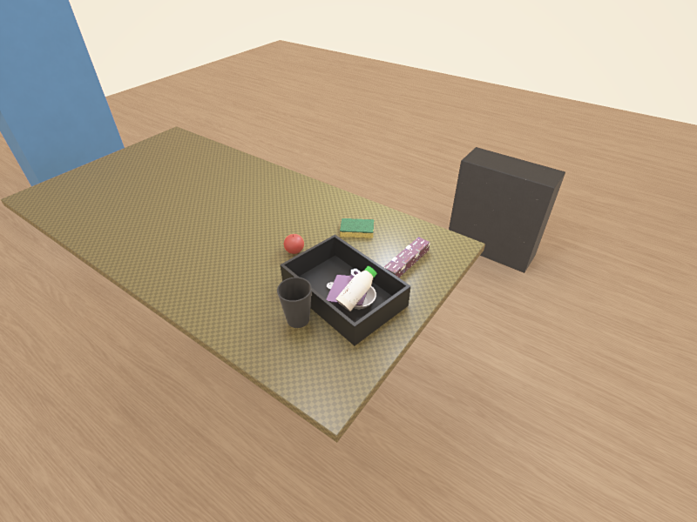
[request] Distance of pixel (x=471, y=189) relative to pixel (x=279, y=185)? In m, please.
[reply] About 1.3 metres
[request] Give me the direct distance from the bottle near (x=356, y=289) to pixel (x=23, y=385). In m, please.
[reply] About 1.9 metres
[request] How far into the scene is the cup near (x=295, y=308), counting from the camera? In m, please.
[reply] About 1.0 metres
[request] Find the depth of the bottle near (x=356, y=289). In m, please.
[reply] About 1.1 metres
